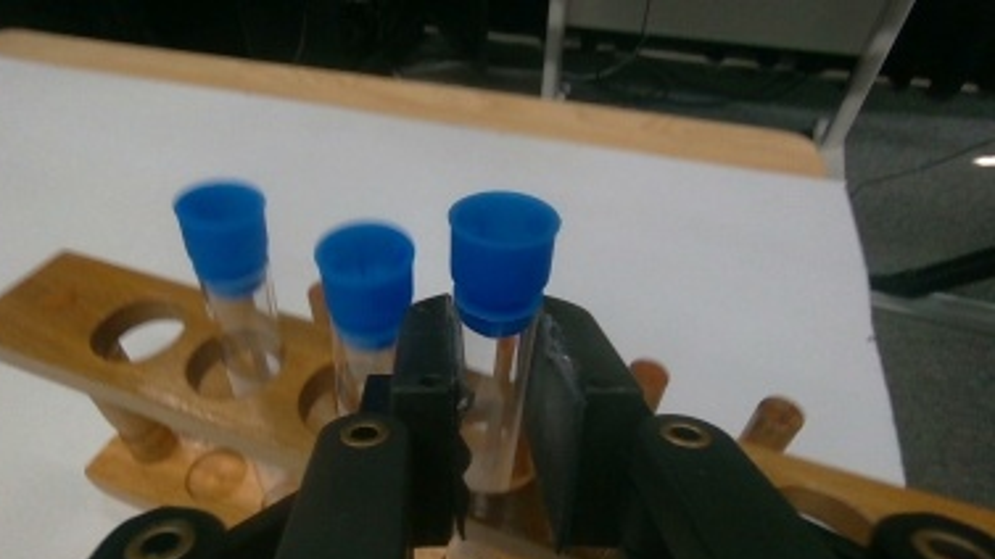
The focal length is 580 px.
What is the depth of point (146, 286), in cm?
15.1
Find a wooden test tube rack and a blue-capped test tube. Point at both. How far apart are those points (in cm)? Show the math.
Wooden test tube rack: at (51, 325), depth ≈ 14.2 cm
Blue-capped test tube: at (368, 251), depth ≈ 9.2 cm
Offset across the image ≈ 8.6 cm
Depth offset = 14.2 - 9.2 = 5.0 cm
Total distance = √(offset across the image² + depth offset²) = √(8.6² + 5.0²) = 9.9 cm
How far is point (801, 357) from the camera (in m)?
0.234
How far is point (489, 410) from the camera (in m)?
0.085
